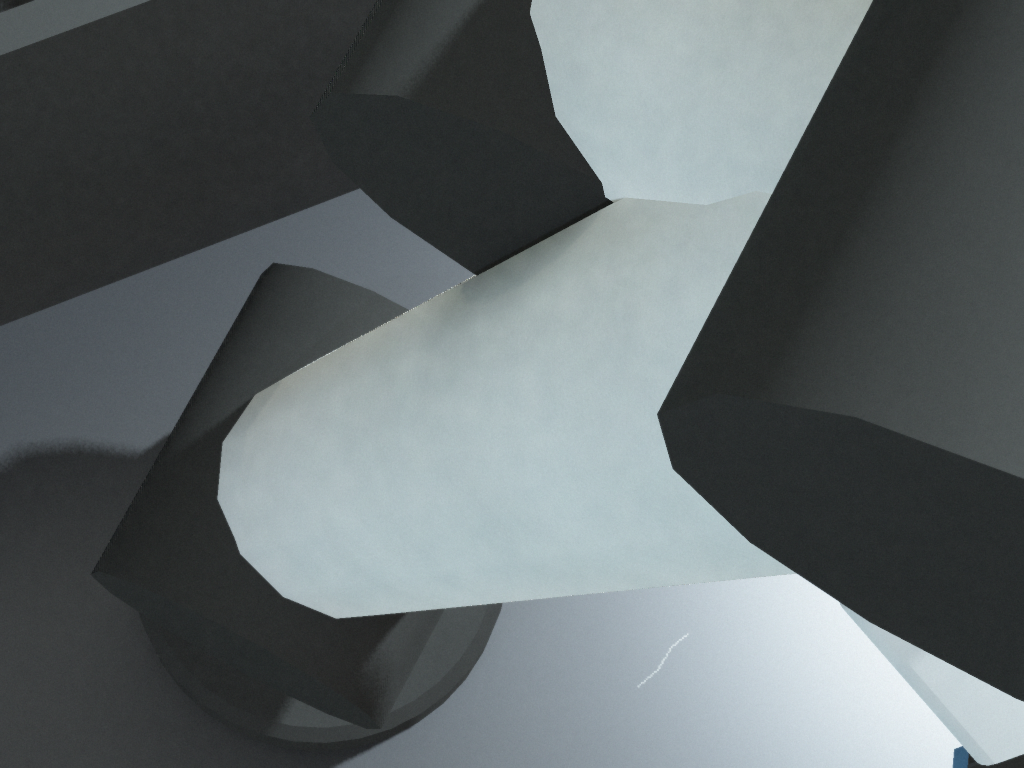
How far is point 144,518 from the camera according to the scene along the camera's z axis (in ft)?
2.257

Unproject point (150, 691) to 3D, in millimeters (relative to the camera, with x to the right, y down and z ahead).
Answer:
(-109, 93, 822)

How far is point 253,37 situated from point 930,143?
450mm

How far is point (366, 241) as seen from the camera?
2.815ft

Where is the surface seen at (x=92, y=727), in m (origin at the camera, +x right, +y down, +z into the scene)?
(-0.126, 0.103, 0.819)

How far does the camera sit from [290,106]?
0.756m

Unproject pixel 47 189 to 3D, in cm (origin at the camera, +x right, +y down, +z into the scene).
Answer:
(-12.6, -5.3, 73.9)

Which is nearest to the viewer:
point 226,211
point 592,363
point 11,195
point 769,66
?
point 769,66

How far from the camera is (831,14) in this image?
1.036 feet

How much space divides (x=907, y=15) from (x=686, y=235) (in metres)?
0.084

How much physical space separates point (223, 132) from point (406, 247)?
118 mm

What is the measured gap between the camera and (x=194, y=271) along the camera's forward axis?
85.2cm

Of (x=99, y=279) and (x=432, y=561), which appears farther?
(x=99, y=279)

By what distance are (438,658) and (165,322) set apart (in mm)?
142

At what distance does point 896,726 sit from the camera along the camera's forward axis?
835mm

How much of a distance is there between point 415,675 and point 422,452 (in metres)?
0.318

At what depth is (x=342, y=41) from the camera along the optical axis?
722 millimetres

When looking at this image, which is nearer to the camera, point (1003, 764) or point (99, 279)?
point (1003, 764)

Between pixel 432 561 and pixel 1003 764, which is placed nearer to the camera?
pixel 432 561

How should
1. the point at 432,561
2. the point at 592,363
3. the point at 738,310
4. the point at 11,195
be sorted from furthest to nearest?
the point at 11,195, the point at 432,561, the point at 592,363, the point at 738,310

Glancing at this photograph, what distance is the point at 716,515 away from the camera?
372 mm

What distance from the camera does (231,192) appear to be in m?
0.810

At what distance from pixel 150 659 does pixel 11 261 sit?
130mm
